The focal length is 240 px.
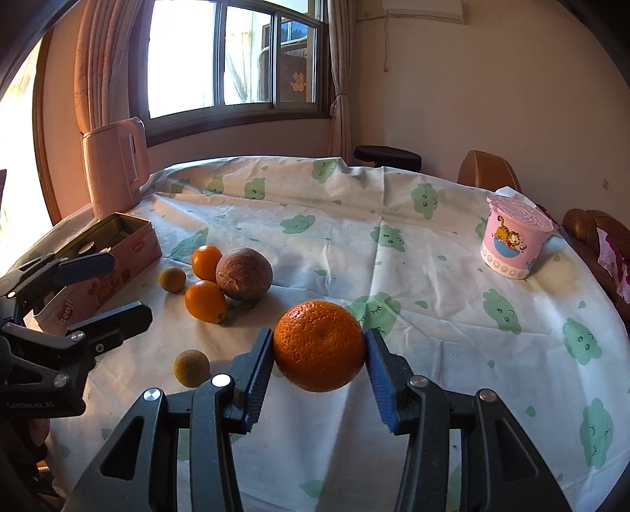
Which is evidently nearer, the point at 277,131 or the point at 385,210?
the point at 385,210

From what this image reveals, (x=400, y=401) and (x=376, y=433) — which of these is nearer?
(x=400, y=401)

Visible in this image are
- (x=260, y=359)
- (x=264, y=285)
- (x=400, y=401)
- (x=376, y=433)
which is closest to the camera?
(x=400, y=401)

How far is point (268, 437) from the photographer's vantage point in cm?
11.7

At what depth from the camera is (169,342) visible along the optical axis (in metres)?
0.167

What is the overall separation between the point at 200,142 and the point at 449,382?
1.527 meters

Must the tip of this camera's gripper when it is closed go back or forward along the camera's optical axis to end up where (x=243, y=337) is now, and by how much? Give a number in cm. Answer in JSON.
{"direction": "forward", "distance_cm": 4.9}

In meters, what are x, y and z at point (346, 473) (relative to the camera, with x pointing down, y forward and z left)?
(0.112, 0.099, -0.016)

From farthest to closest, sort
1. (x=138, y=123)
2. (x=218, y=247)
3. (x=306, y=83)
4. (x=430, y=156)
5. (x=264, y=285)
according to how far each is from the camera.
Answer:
(x=430, y=156) → (x=306, y=83) → (x=138, y=123) → (x=218, y=247) → (x=264, y=285)

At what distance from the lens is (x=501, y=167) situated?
0.929 meters

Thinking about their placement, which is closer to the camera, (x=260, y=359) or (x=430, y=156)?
(x=260, y=359)

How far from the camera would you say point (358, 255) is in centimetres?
26.7

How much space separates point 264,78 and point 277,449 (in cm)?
206.9

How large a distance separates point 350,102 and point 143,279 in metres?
2.516

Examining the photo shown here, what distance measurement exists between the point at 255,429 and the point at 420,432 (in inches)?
4.35

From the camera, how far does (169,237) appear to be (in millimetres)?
304

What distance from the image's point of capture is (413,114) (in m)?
1.842

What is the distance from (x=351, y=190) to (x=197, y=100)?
1414 millimetres

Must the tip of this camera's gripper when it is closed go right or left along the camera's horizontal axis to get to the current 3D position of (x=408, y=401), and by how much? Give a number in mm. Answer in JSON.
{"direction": "right", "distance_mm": 29}

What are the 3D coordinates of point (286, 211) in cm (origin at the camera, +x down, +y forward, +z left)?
(-9.2, 36.1, 4.7)

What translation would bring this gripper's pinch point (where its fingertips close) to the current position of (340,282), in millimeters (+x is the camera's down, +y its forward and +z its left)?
(-26, 101, -21)

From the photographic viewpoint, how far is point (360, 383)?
0.485 ft

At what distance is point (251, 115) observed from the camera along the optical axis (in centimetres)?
135.0

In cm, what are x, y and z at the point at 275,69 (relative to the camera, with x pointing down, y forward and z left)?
(-153.4, 134.1, 31.7)

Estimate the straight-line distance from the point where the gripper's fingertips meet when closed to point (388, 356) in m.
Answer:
0.048

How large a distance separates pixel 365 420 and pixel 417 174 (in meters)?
0.378

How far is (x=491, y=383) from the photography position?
0.139 m
